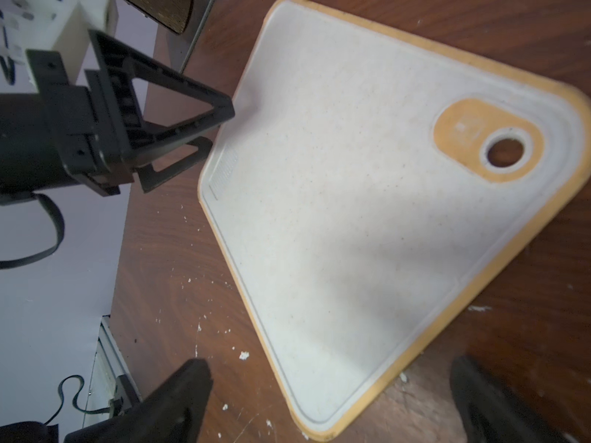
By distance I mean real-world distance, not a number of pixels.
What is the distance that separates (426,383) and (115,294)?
22.33 inches

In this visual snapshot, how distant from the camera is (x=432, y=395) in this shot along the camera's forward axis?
0.337ft

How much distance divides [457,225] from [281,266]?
4.53 inches

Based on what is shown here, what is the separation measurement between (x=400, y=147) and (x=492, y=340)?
90mm

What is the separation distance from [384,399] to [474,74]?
14.8cm

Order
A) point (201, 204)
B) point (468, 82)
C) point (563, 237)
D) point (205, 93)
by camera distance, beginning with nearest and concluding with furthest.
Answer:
point (563, 237), point (468, 82), point (205, 93), point (201, 204)

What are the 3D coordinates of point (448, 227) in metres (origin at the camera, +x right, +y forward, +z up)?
(0.069, 0.105, -0.002)

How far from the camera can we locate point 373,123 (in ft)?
0.455

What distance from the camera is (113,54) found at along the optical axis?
0.168 m

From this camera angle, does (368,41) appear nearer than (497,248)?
No

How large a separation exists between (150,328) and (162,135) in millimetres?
281

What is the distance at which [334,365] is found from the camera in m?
0.139

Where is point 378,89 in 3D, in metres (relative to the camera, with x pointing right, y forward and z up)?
(0.049, 0.139, 0.071)

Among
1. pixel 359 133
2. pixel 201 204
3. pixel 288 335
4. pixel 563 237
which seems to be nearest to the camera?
pixel 563 237

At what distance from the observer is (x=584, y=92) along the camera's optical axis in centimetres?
8.0

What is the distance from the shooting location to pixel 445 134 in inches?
4.33

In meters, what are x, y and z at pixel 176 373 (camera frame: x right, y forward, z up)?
(-0.040, 0.089, -0.049)

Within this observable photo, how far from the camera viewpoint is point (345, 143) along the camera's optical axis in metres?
0.151

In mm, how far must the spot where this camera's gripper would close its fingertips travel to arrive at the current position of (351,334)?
45

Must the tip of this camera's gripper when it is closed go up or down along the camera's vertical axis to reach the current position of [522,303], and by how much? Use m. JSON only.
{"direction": "up", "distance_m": 0.022}

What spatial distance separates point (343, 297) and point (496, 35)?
13.7 centimetres

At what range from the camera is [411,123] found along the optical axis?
122mm

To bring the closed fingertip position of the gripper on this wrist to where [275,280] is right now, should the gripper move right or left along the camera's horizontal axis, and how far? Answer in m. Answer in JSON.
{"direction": "left", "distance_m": 0.023}

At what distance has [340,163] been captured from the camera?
15.2 cm

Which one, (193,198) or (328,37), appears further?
(193,198)

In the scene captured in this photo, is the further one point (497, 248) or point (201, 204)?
point (201, 204)

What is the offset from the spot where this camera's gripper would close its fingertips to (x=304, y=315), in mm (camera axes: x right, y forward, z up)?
(-3, 64, -5)
